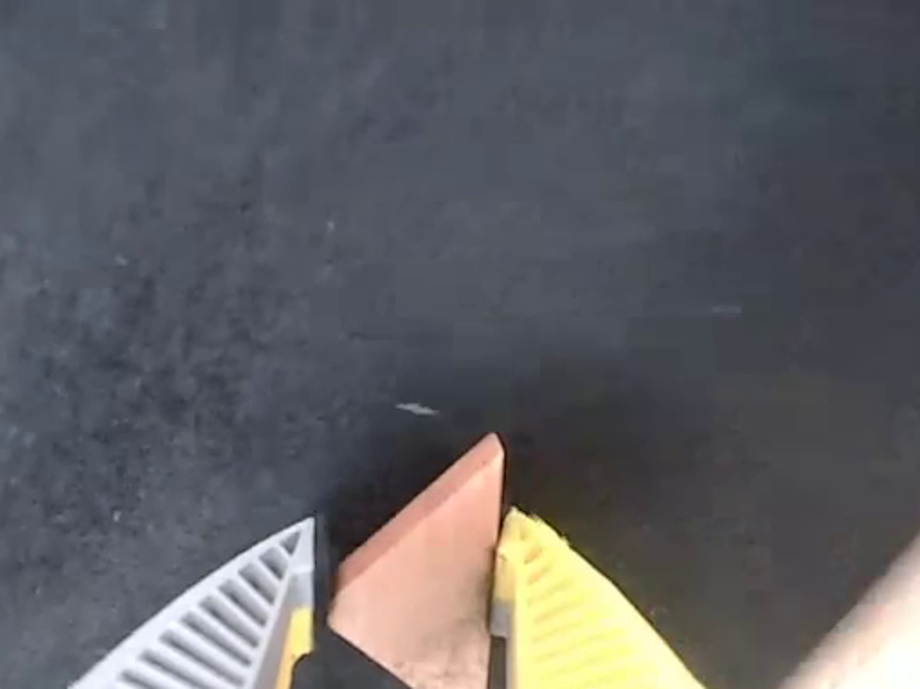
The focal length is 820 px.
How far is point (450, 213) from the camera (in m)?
0.10
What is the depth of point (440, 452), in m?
0.12
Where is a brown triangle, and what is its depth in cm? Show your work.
Location: (423, 596)
Endpoints: (336, 574), (491, 586)
Apparent span = √((491 - 336)² + (586 - 574)²) = 155 px
True span ≈ 2.3 cm
Depth = focal length · true span / apparent span = 820 · 2.3 / 155 = 12.2 cm
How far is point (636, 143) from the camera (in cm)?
10.2
